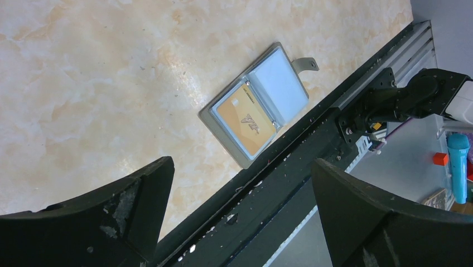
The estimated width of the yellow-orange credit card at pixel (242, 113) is 5.3 centimetres.
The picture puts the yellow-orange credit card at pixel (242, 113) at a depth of 31.7 centimetres.
